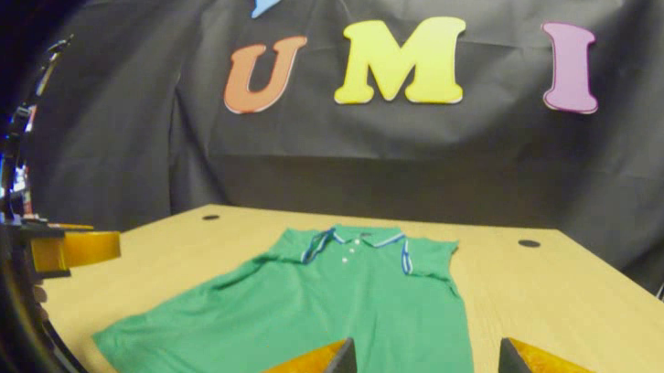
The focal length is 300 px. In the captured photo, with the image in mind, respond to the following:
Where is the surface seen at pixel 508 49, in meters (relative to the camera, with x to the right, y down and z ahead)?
(0.419, -0.436, 0.595)

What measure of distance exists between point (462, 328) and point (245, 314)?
0.939 feet

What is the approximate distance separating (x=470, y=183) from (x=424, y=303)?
449 millimetres

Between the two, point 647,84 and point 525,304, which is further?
point 647,84

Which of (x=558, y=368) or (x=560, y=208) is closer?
(x=558, y=368)

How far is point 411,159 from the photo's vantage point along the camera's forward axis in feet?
2.375

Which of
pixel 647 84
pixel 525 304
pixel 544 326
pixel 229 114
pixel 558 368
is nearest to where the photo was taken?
pixel 558 368

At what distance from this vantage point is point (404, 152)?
0.728 metres

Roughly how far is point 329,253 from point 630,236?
763 millimetres

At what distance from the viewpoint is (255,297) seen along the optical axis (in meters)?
0.395

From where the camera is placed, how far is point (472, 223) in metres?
0.716

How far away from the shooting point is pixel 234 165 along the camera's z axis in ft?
3.111

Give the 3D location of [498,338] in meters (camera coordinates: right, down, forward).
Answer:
(0.179, 0.202, 0.253)

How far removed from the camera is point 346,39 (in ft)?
2.644

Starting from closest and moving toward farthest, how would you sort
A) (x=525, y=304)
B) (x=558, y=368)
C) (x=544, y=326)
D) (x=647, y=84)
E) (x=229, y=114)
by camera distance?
1. (x=558, y=368)
2. (x=544, y=326)
3. (x=525, y=304)
4. (x=647, y=84)
5. (x=229, y=114)

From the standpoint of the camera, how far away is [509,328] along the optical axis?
26.7cm

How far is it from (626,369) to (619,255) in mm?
559

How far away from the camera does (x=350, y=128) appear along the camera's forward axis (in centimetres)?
78.8

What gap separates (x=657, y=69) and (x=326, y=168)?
1038 millimetres

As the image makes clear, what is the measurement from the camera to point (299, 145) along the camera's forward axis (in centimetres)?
84.9

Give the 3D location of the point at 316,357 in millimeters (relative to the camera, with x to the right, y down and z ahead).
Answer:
(-15, 91, 121)

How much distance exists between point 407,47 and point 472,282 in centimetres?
70.5

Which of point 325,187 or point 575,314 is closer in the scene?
point 575,314
